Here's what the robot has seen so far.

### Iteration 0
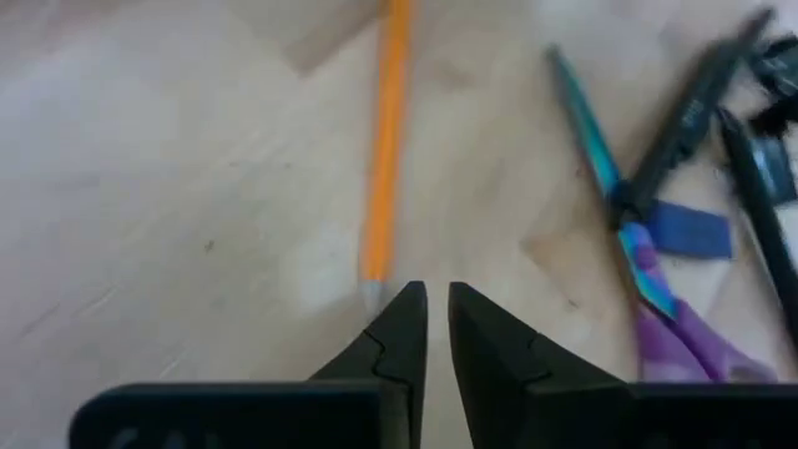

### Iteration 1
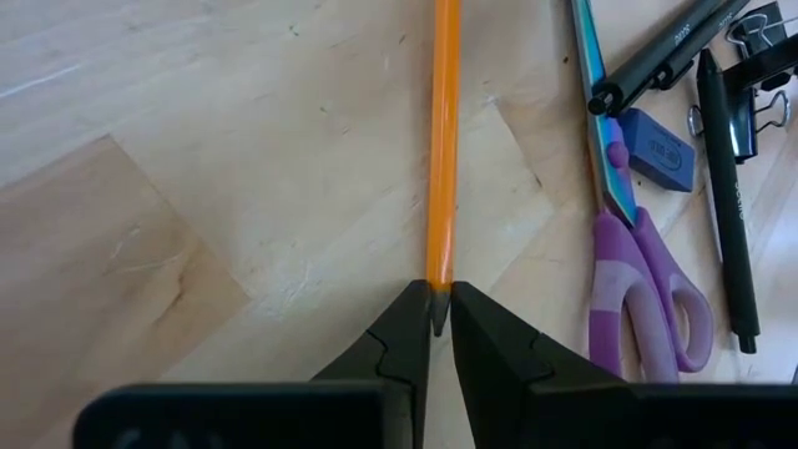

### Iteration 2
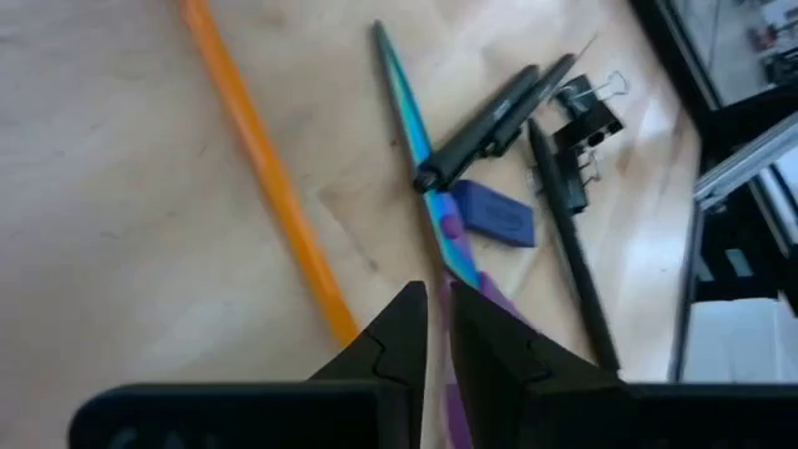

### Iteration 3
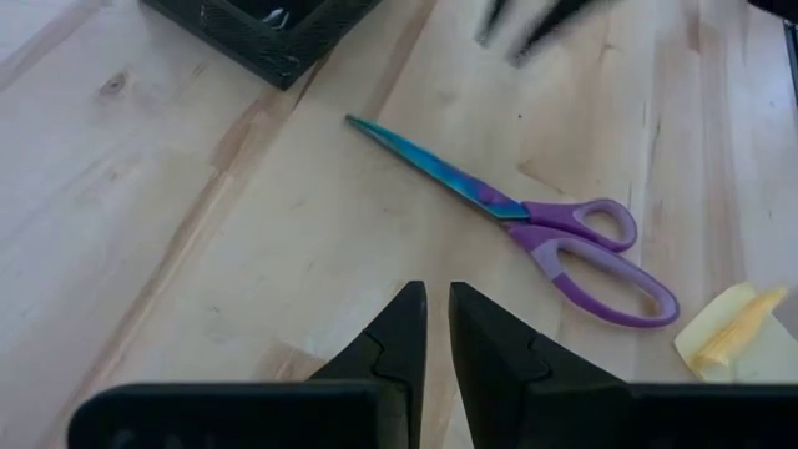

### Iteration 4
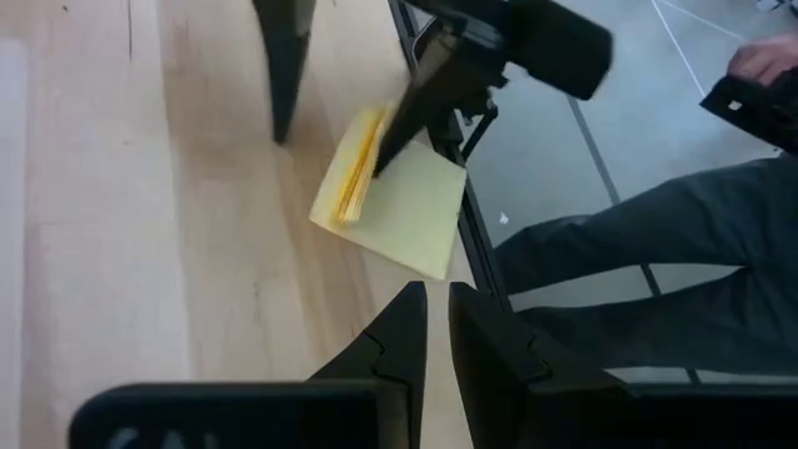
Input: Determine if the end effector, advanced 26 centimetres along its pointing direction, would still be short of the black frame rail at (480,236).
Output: no
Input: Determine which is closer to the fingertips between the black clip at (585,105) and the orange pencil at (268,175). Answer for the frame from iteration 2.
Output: orange pencil
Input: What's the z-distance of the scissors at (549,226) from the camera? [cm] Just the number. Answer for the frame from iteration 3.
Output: 22.8
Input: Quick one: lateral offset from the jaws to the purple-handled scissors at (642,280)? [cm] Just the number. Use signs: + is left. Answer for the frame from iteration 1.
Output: -7.6
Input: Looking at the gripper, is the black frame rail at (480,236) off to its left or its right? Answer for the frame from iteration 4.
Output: right
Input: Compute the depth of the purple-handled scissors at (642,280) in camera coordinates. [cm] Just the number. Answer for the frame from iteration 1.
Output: 14.4
